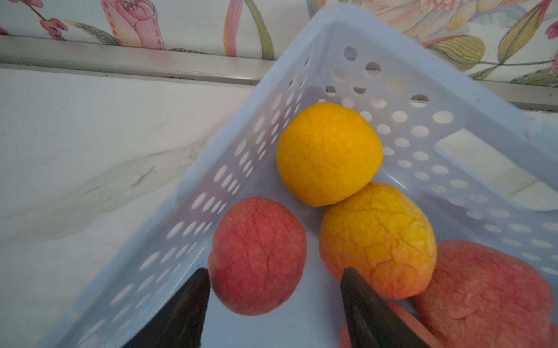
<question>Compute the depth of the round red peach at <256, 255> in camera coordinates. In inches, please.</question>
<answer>Maybe 3.6in.</answer>
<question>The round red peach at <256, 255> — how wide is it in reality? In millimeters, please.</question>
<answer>roughly 49mm</answer>
